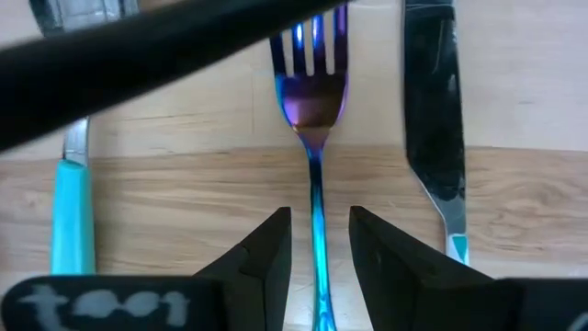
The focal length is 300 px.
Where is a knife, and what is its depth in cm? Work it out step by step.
Pixel: (434, 127)
Opposite edges: (405, 134), (462, 131)
Apparent span = sqrt((462 - 405)^2 + (134 - 131)^2) = 57 px
Actual span: about 2.0 cm
Depth = focal length * actual span / apparent span = 300 * 2.0 / 57 = 10.5 cm
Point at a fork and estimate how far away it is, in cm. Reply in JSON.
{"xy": [310, 95], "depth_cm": 10.2}
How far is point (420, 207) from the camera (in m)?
0.119
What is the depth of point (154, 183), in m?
0.127
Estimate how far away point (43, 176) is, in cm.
13.0
